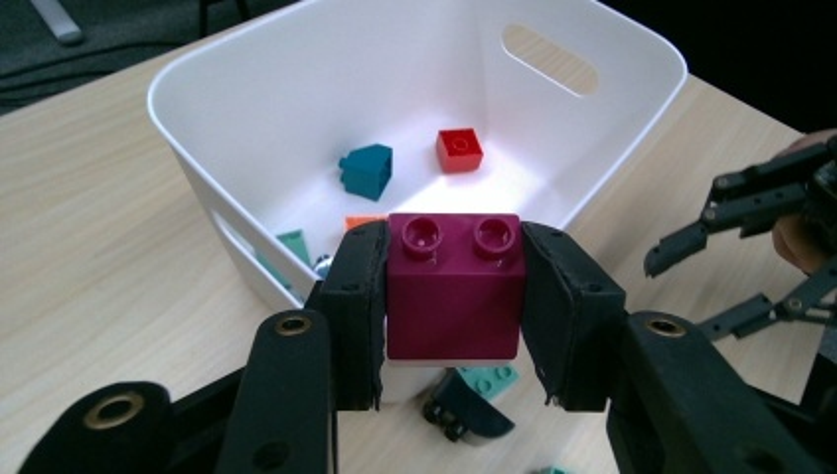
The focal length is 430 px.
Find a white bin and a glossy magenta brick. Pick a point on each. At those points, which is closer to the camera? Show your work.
White bin: at (346, 74), depth ~ 29.1 cm
Glossy magenta brick: at (455, 265), depth ~ 9.4 cm
Compare the depths: 9.4 < 29.1
Closer to the camera: glossy magenta brick
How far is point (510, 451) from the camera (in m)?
0.261
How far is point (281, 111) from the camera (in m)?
0.266
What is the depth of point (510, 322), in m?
0.097
